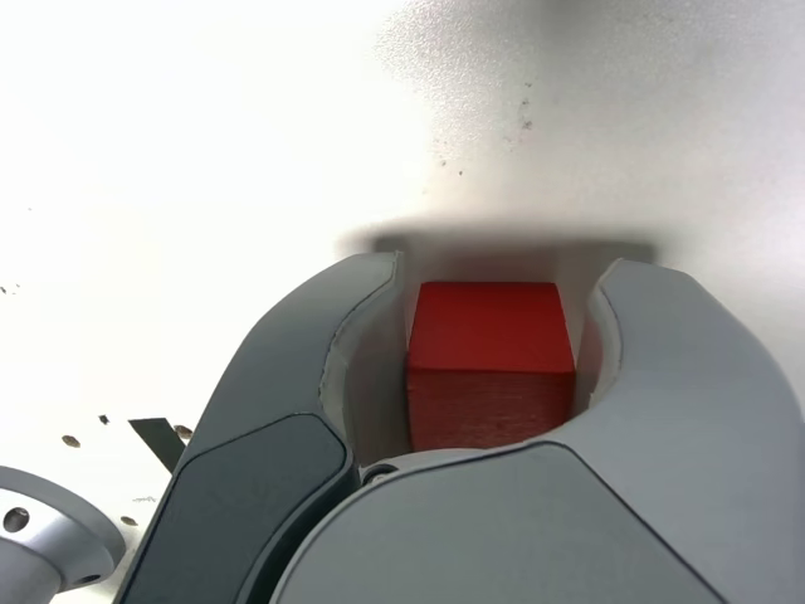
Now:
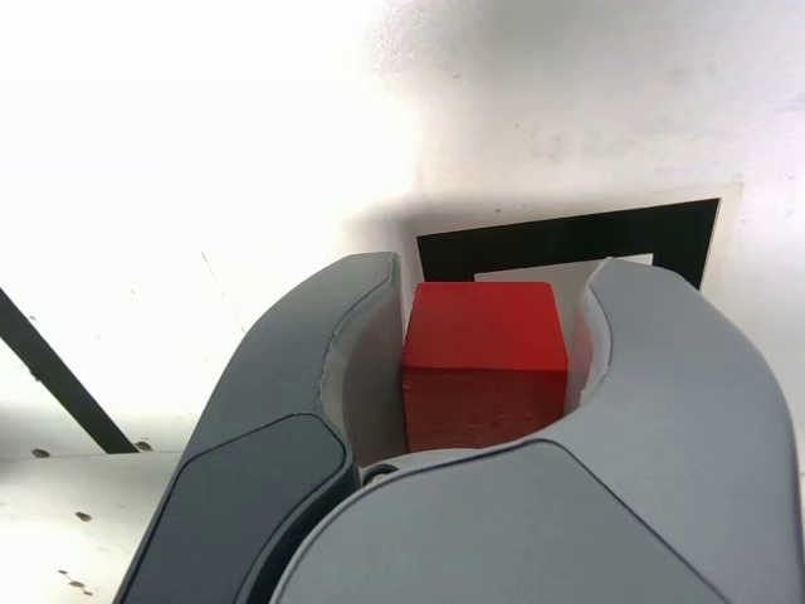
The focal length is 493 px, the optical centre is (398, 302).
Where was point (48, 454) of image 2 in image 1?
hidden
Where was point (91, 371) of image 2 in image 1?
hidden
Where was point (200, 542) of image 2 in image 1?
on the gripper
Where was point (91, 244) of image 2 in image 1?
hidden
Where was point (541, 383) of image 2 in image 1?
moved
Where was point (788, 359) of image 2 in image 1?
out of view
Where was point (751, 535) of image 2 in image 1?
on the gripper
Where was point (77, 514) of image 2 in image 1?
out of view
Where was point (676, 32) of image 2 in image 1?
out of view
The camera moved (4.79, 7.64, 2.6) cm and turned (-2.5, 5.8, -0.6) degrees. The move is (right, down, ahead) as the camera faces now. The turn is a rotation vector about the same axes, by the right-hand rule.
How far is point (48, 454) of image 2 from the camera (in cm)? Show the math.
Same point in image 1: hidden, so can't triangulate
Estimated depth ≈ 27.1 cm
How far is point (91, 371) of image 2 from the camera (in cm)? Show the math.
Same point in image 1: hidden, so can't triangulate
Estimated depth ≈ 22.5 cm
